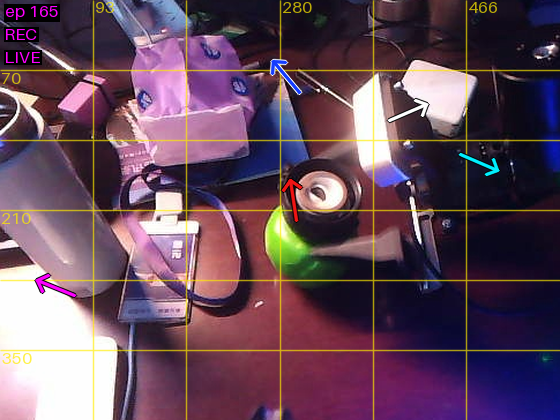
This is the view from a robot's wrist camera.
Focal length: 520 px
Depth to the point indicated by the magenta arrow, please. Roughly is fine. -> 51 cm
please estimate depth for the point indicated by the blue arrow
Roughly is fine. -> 66 cm
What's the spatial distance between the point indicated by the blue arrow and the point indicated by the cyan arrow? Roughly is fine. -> 38 cm
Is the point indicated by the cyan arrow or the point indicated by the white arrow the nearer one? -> The point indicated by the cyan arrow
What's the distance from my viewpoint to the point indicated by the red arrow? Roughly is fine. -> 41 cm
